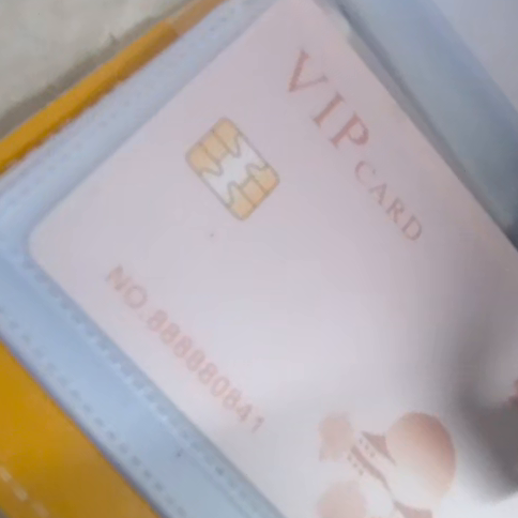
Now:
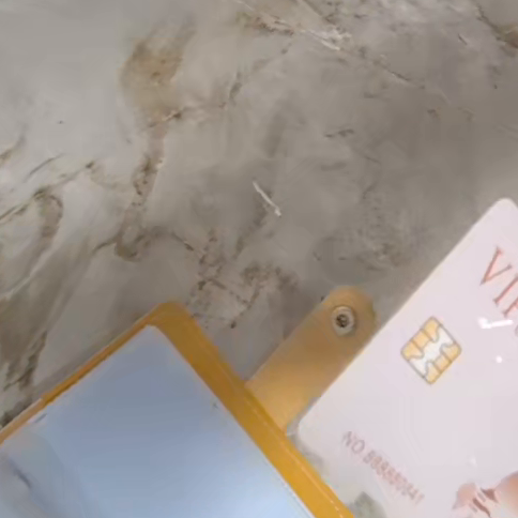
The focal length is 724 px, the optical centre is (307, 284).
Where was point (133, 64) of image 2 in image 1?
out of view
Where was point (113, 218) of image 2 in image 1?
out of view
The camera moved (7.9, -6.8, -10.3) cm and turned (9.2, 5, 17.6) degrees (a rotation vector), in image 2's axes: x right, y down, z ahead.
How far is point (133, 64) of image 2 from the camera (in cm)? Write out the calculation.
Match in image 1: out of view, so can't triangulate
Estimated depth ≈ 31.3 cm
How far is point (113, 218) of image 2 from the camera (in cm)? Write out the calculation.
Match in image 1: out of view, so can't triangulate
Estimated depth ≈ 27.8 cm
